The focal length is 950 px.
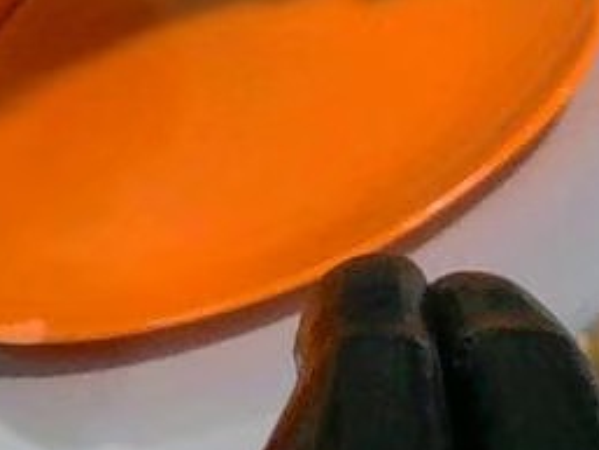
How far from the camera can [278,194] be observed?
26.7 centimetres

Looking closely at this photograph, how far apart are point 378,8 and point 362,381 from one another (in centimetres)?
25.7

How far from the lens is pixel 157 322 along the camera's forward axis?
235 millimetres

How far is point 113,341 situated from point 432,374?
0.191 meters

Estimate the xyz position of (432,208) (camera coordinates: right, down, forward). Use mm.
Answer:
(33, -4, 231)

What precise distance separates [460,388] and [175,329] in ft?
0.598

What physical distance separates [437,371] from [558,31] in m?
0.212

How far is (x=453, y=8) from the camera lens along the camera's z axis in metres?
0.298

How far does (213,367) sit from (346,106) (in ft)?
0.302

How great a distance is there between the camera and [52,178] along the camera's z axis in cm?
30.4

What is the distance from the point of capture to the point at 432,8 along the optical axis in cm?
30.2

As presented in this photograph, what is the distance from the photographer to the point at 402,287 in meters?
0.090

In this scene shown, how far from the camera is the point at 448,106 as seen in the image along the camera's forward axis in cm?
26.9

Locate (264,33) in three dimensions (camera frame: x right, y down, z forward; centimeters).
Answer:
(-1.2, -6.5, 32.5)

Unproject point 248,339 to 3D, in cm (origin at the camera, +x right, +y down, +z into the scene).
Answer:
(-1.3, 2.9, 24.0)

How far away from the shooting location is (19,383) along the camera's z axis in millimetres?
257

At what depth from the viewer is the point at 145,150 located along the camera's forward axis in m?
0.302

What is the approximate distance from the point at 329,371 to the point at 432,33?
0.774 feet
